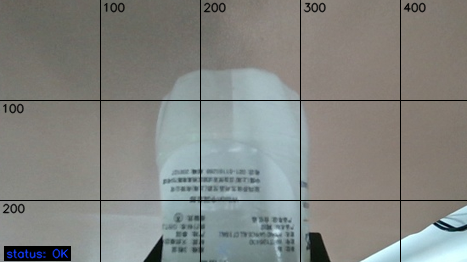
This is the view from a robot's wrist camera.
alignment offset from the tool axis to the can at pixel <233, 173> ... Left: 0.00 m, up: 0.05 m.
